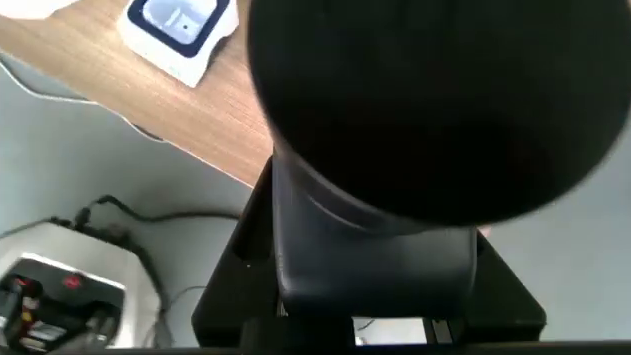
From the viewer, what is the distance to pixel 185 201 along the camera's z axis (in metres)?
1.093

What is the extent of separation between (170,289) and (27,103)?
735mm

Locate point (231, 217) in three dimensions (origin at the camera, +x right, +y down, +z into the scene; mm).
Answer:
(-294, 139, 1133)

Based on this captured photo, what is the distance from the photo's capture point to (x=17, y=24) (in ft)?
1.246

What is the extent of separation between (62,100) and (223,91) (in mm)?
899

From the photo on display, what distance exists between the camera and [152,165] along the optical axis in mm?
1070

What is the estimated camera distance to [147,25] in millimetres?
357

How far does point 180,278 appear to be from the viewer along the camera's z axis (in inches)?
43.44

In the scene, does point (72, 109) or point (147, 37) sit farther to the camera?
point (72, 109)

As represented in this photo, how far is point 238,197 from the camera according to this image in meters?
1.123

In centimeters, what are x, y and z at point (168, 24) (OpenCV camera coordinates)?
(-16.5, -17.2, 36.1)

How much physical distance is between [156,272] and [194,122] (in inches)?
33.67

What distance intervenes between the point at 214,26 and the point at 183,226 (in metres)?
0.878

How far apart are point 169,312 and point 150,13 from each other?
1023mm

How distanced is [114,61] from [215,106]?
0.133m

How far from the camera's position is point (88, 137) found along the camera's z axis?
1030mm

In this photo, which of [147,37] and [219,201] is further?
[219,201]

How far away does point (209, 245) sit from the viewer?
112.2 centimetres

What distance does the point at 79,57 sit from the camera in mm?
395

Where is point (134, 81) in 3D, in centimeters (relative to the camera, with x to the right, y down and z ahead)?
(-23.0, -12.2, 40.9)

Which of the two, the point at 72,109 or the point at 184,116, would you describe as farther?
the point at 72,109
